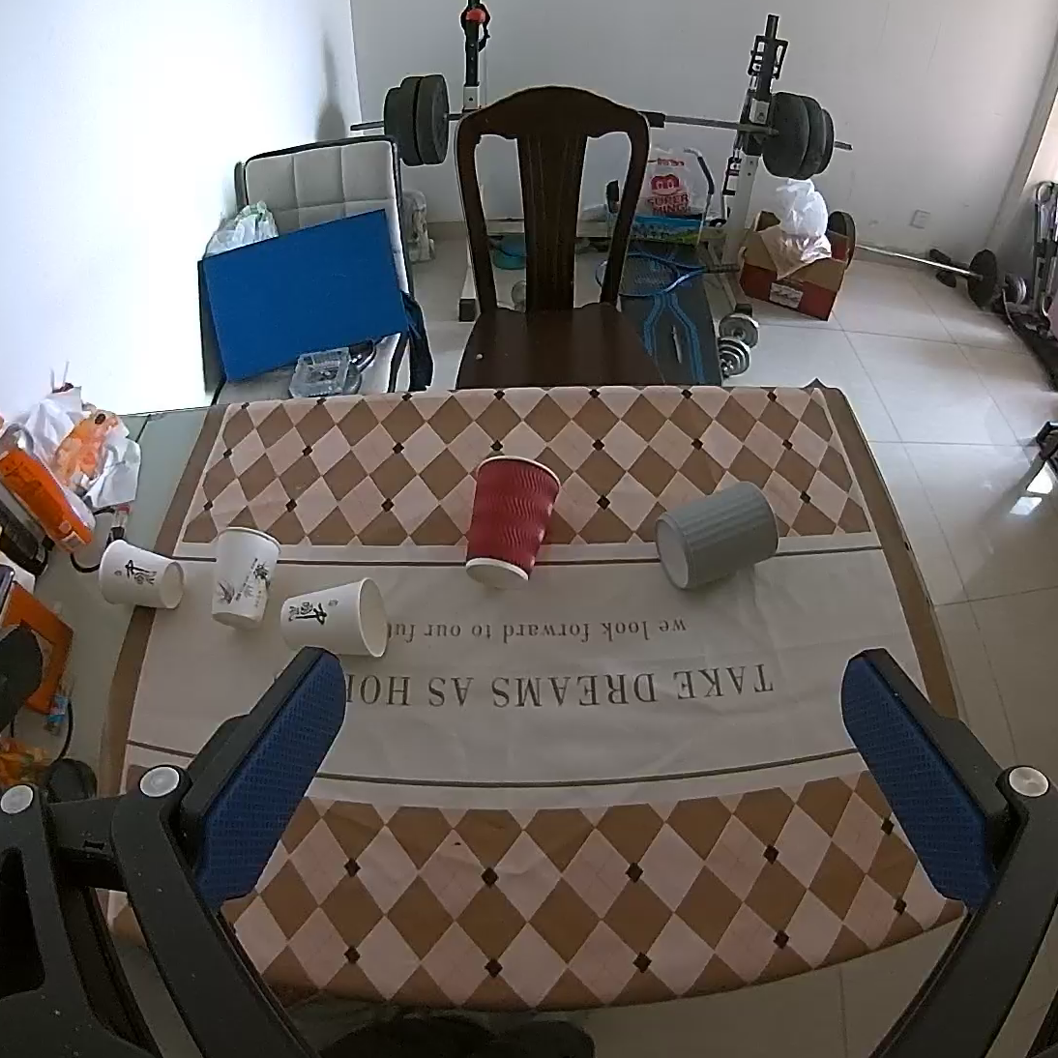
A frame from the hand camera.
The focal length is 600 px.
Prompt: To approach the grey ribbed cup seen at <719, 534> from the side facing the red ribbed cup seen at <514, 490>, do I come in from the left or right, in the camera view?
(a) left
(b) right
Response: (a)

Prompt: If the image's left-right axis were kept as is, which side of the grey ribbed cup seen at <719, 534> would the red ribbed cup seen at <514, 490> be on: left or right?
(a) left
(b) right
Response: (a)

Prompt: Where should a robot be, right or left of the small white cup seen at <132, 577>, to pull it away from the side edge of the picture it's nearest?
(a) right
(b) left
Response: (a)

